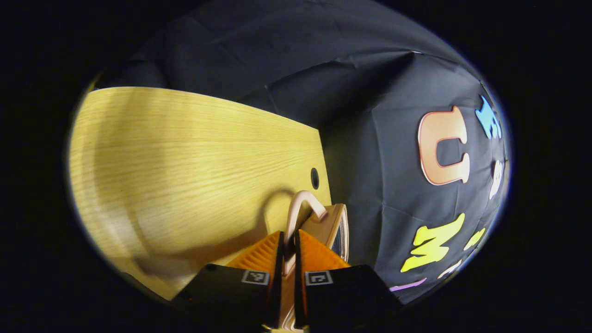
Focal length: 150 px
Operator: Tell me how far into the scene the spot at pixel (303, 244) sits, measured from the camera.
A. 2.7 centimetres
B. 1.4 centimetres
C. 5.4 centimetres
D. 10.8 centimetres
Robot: D
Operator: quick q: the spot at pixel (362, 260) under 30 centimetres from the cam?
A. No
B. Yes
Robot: A
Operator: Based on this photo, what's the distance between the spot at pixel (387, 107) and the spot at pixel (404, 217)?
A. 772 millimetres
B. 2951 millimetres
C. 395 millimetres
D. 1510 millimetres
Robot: C
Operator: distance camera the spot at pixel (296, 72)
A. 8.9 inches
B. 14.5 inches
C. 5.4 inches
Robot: B
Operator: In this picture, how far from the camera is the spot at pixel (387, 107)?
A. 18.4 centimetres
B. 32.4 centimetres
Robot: B
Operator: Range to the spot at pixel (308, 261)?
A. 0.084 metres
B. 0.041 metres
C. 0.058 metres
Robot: A
